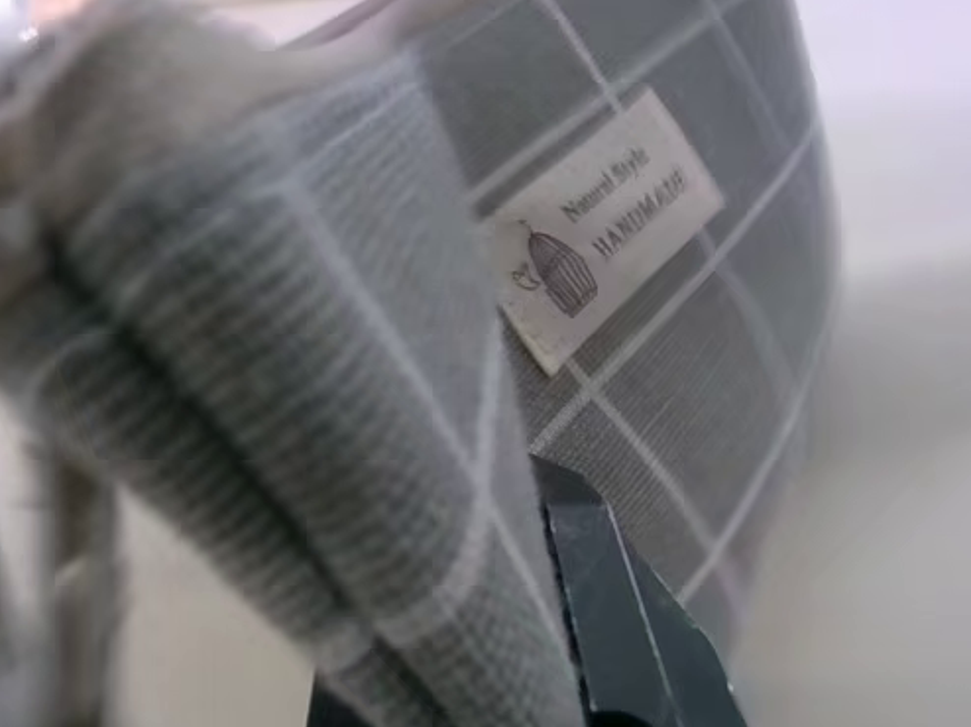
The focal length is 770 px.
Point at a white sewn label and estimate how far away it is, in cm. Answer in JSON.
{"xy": [578, 240], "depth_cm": 11.1}
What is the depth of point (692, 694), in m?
0.062
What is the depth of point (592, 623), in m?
0.064
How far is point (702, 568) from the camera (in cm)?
12.3
